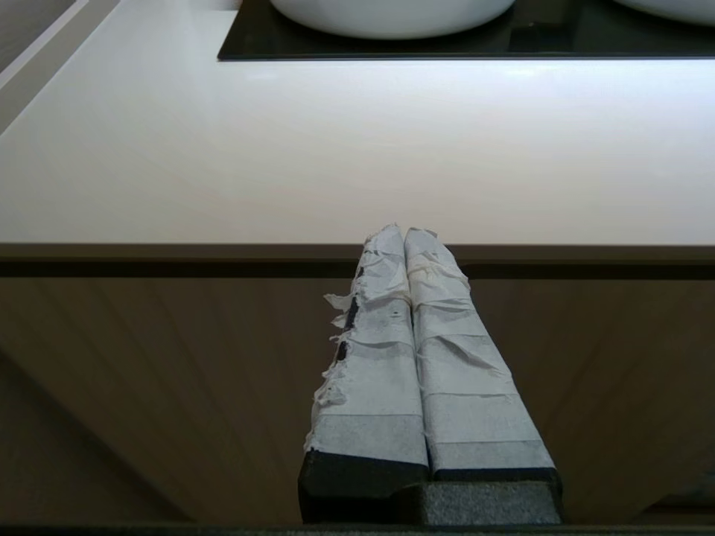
- Okay, point (488, 55) versus point (89, 149): which one's closer to the camera?
1) point (89, 149)
2) point (488, 55)
- 1
- Okay, point (191, 61) versus point (484, 246): which one's closer to the camera?
1) point (191, 61)
2) point (484, 246)
- 2
- Okay, point (168, 476) versus point (512, 339): which one's closer to the camera?
1) point (512, 339)
2) point (168, 476)
- 1
